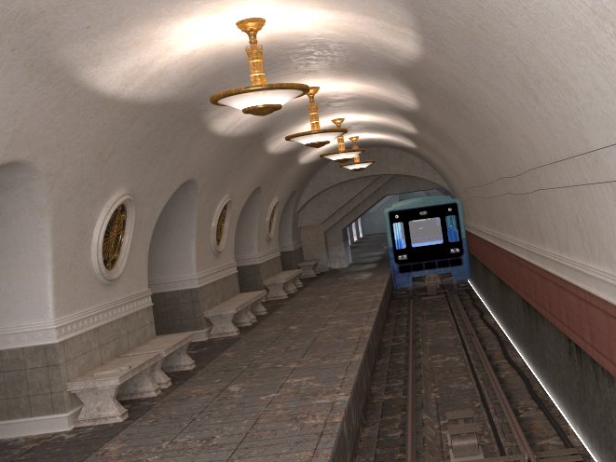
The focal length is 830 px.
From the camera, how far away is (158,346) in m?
11.5

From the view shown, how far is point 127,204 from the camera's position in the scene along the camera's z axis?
437 inches

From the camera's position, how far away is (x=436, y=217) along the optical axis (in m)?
22.5

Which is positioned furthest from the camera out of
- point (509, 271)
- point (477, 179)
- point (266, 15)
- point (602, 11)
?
point (477, 179)

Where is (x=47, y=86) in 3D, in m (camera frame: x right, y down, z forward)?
(-2.27, -1.27, 7.38)

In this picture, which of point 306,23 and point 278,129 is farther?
point 278,129

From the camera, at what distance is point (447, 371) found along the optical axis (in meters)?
15.0

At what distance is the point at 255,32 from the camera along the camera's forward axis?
8302 mm

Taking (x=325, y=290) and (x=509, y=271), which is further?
(x=325, y=290)

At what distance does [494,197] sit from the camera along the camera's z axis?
14.0 meters

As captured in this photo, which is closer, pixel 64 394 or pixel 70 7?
pixel 70 7

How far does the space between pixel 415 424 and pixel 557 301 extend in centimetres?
277

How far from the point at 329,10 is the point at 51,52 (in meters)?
2.55

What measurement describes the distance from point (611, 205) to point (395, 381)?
29.2ft

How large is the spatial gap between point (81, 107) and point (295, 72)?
155 inches

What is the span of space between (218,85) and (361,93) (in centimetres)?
369

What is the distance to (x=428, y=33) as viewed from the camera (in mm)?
7301

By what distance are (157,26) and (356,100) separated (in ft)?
24.6

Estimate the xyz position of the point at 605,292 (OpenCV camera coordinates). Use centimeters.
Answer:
(246, 51, 669)

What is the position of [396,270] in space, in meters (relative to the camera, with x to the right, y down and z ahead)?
(2.45, 1.09, 22.72)

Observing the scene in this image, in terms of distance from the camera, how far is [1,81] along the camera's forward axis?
6700 millimetres

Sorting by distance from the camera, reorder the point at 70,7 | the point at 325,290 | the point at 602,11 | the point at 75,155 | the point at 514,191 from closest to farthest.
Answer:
the point at 602,11 → the point at 70,7 → the point at 75,155 → the point at 514,191 → the point at 325,290

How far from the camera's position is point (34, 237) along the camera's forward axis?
30.2ft
